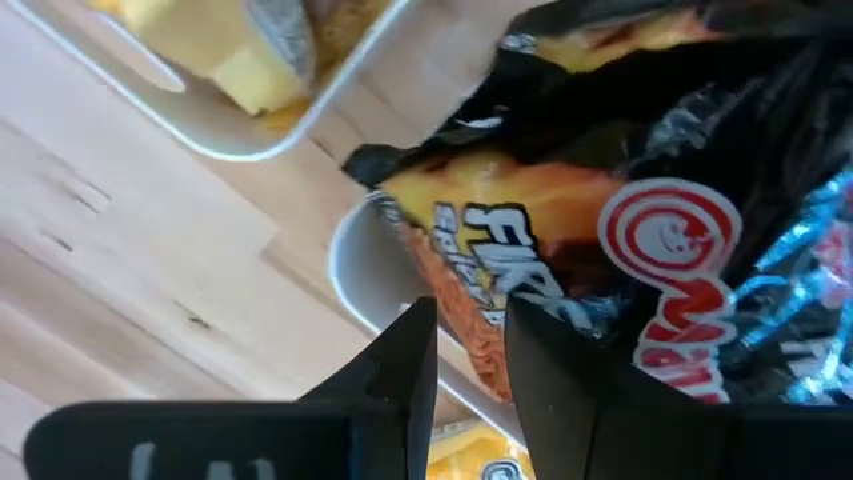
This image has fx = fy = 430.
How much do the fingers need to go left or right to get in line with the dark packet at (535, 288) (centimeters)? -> right by 1.4
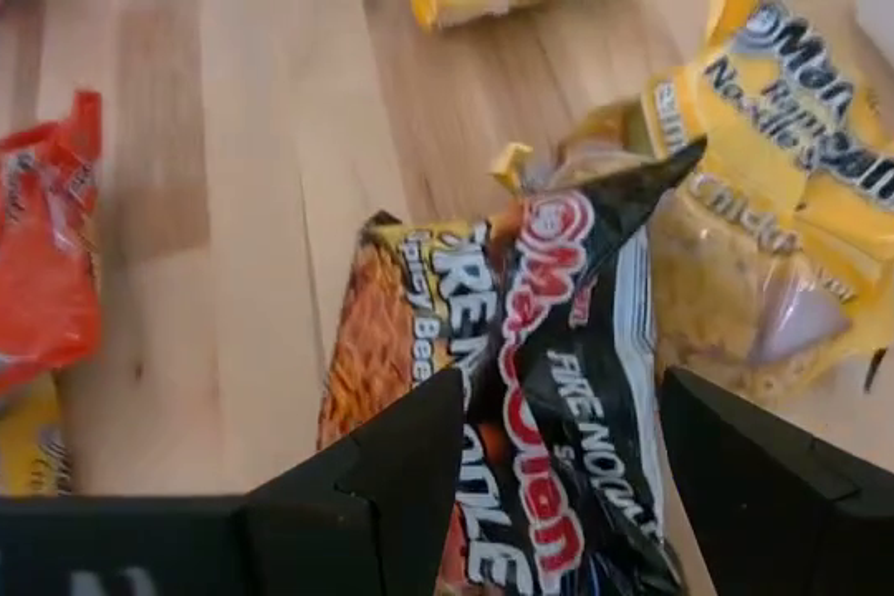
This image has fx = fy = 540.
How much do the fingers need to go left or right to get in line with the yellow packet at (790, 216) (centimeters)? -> right by 6.9
